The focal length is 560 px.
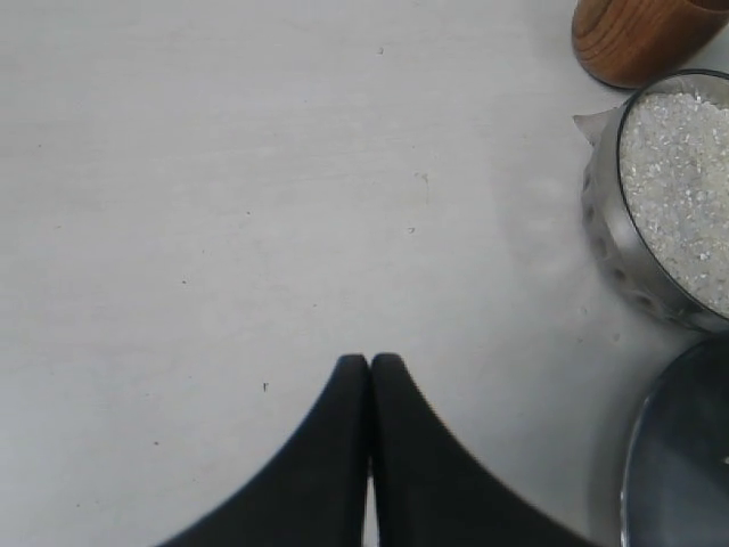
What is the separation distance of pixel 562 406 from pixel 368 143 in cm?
17.4

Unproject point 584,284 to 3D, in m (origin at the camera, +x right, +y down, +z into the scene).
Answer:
(0.126, 0.020, 0.319)

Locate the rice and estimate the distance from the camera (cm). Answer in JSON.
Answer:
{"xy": [684, 194], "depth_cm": 28.8}

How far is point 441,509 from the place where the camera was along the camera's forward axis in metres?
0.065

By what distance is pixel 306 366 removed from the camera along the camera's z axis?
266 mm

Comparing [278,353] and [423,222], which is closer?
[278,353]

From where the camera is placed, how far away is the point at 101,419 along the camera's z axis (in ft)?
0.781

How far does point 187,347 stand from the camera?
0.256 m

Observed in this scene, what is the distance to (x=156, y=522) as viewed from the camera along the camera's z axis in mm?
230

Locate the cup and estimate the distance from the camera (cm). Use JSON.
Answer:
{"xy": [638, 40], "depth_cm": 32.9}

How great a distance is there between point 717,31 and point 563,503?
273mm

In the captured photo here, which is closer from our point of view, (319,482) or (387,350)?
(319,482)

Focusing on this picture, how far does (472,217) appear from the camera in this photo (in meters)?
0.317

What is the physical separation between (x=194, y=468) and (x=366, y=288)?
0.372ft

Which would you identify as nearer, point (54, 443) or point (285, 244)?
point (54, 443)

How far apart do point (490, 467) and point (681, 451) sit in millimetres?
101

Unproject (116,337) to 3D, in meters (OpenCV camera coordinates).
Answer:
(-0.109, 0.040, 0.250)

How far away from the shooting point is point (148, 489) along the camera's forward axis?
9.19 inches

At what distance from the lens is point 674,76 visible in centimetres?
29.9
